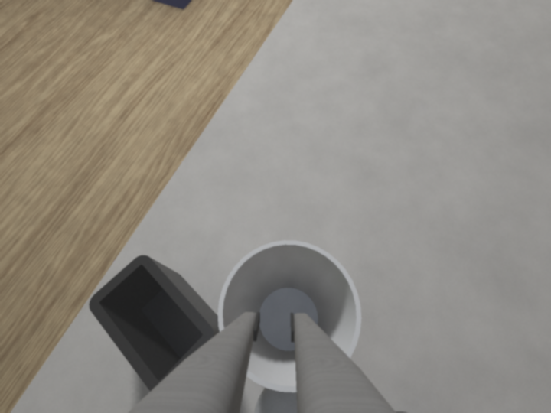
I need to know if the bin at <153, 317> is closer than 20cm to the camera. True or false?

false

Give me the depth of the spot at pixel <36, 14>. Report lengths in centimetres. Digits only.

150.3

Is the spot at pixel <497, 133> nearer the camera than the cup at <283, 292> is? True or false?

false

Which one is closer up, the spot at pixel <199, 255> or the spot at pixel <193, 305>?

spot at pixel <193, 305>

